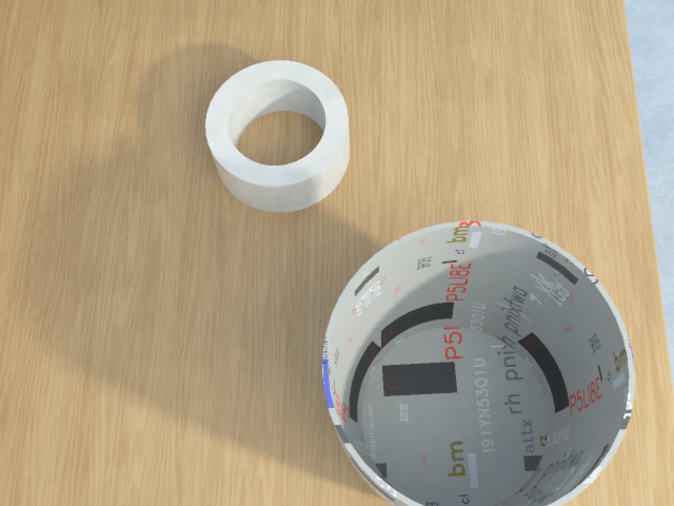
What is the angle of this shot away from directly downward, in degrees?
22

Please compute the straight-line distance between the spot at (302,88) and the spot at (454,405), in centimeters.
27.1

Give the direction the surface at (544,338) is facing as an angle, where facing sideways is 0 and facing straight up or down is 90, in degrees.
10

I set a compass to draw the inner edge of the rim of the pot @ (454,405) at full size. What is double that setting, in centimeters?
16.9

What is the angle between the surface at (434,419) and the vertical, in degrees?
90

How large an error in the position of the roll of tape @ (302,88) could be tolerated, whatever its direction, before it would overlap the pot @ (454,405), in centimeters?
11.9

